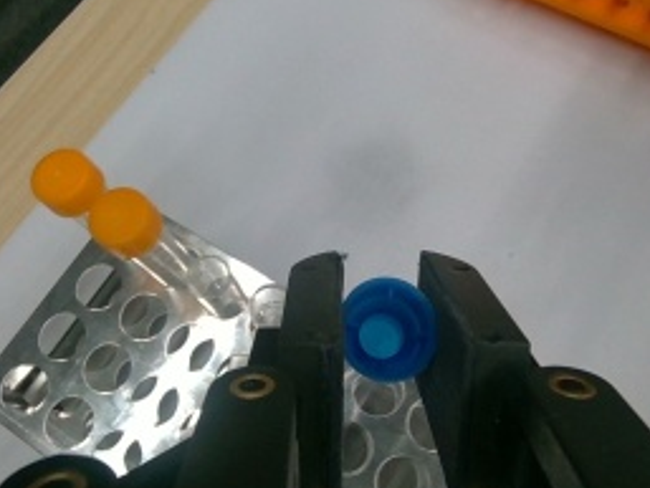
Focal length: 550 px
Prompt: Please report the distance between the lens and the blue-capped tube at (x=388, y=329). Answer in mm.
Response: 91 millimeters.

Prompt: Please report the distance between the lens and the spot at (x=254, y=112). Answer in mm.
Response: 335 millimeters.

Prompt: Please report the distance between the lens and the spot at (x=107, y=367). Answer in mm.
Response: 211 millimeters.

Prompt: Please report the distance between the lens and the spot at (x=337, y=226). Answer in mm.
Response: 306 millimeters.

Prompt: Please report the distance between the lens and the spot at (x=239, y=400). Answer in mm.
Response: 68 millimeters.

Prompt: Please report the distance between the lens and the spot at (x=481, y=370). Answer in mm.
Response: 76 millimeters.

